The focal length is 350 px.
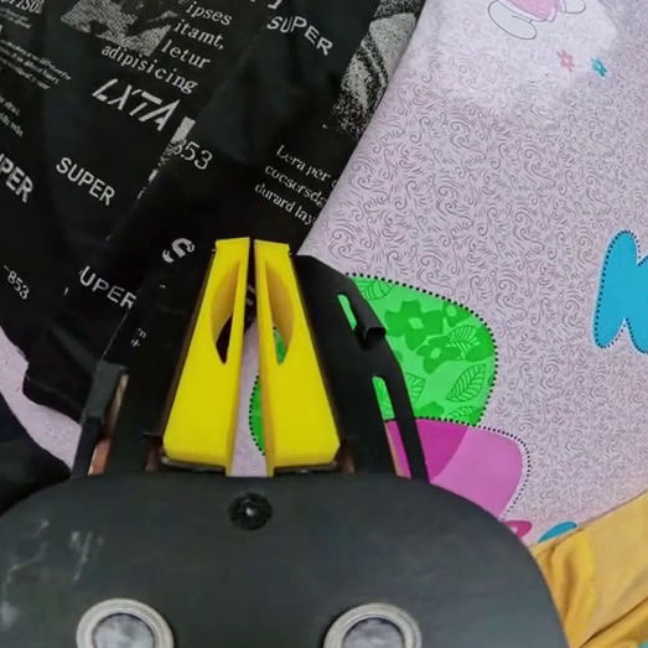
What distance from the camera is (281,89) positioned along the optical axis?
0.17 meters

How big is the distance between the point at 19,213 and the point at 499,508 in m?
0.43

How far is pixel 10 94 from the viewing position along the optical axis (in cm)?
16.7

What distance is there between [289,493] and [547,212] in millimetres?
231

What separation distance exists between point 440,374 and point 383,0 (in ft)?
0.79

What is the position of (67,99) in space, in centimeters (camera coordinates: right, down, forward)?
(-18.8, -16.0, 17.2)

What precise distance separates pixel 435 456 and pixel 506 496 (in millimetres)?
80

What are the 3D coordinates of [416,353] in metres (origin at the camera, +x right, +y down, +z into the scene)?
(0.057, 0.019, 0.216)

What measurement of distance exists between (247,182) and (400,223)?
9.4 cm

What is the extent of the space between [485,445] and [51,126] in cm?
39.1

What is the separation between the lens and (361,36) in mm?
164

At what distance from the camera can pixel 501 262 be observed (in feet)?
0.68

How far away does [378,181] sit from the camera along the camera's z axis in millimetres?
195

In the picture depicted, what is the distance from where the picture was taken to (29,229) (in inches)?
7.50

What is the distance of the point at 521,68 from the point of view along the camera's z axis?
0.598ft

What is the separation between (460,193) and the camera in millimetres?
198

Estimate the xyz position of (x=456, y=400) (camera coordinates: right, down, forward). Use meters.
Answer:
(0.086, 0.052, 0.223)

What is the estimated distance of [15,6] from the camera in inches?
5.66
